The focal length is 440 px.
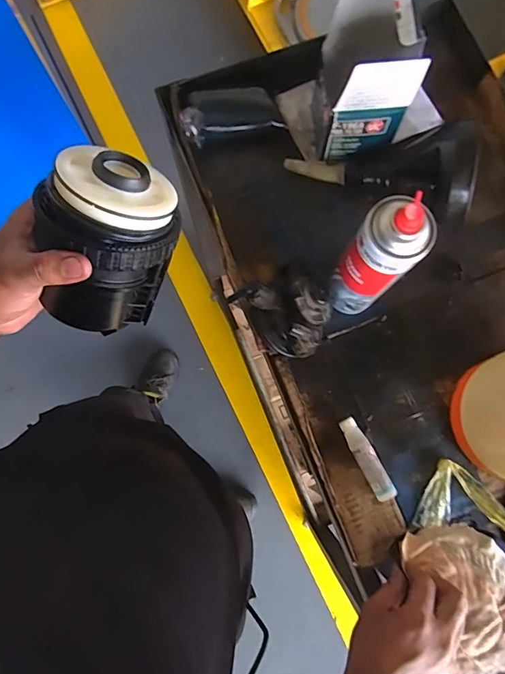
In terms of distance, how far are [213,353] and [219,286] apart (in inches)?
8.43

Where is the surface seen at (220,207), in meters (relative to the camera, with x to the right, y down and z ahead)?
(-0.045, -0.185, 0.632)

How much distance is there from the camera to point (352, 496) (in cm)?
54.5

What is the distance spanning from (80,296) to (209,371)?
3.542ft

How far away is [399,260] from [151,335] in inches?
41.38

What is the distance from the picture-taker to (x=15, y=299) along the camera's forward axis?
310 mm

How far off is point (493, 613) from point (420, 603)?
0.110m

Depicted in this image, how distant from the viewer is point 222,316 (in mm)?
1402

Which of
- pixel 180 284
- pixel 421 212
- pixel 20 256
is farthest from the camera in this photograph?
pixel 180 284

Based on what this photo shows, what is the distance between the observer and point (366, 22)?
1.809 feet

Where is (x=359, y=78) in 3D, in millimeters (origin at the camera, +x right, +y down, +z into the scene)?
(120, -290, 501)

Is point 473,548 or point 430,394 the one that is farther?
point 430,394

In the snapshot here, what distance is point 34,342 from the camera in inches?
50.94

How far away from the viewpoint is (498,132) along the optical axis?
2.168ft

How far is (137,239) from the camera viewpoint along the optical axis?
0.296 meters

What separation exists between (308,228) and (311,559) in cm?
98.5

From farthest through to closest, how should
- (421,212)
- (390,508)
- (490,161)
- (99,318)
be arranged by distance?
(490,161) → (390,508) → (421,212) → (99,318)

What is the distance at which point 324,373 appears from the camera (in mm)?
579

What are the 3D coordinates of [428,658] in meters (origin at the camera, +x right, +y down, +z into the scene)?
(0.151, 0.276, 0.370)

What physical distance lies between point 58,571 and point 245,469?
1.142m

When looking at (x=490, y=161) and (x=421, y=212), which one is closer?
(x=421, y=212)

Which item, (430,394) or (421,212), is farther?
(430,394)

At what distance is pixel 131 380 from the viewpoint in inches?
53.64
